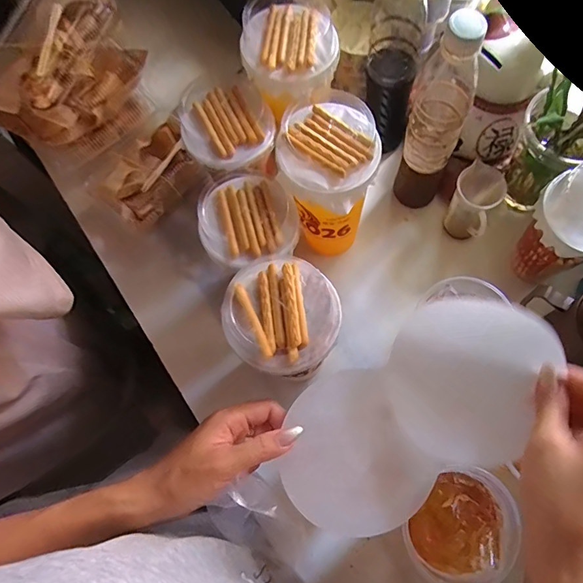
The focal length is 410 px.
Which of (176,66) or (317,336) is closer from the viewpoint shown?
(317,336)

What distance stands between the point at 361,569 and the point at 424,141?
44.3 cm

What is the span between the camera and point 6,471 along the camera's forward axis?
0.567 m

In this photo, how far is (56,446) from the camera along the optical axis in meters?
0.604

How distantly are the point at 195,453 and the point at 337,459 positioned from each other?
107mm

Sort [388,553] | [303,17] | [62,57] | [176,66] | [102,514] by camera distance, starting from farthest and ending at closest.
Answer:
[176,66]
[62,57]
[303,17]
[388,553]
[102,514]

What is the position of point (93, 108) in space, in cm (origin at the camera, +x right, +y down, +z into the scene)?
(-21.6, -20.2, 52.5)

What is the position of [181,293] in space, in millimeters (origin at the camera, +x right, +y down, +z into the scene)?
(-127, 7, 522)

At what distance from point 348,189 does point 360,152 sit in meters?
0.033

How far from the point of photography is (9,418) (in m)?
0.483

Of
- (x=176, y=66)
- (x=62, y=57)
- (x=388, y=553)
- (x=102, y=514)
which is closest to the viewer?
(x=102, y=514)

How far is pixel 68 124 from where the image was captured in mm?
489

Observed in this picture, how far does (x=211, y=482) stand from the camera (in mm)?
277

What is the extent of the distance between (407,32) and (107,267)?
43.3 centimetres

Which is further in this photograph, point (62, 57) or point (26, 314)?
point (62, 57)

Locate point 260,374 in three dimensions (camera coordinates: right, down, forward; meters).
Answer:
(-0.033, 0.101, 0.482)

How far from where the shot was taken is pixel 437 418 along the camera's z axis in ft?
0.971

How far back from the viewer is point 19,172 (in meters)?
0.696

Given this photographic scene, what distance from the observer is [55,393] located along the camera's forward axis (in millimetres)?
525

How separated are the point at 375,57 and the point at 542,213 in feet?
0.834

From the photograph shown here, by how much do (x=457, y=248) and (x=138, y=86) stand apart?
445mm

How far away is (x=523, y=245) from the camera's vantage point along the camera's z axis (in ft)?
1.429

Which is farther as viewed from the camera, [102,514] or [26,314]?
[26,314]
